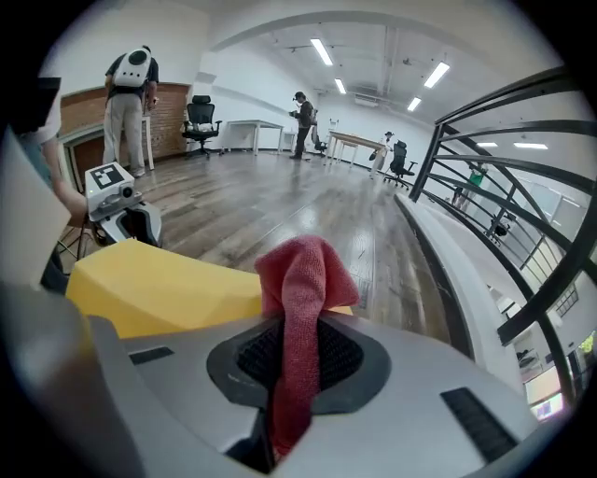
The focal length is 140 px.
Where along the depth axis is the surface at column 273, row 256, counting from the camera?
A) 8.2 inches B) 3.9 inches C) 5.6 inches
B

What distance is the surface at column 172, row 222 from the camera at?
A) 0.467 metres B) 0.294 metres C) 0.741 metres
A

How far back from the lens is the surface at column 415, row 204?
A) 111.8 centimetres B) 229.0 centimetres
A

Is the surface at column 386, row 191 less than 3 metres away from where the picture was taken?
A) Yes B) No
A

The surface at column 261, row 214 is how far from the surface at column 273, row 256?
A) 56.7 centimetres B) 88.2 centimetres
A

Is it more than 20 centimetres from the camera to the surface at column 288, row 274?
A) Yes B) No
B

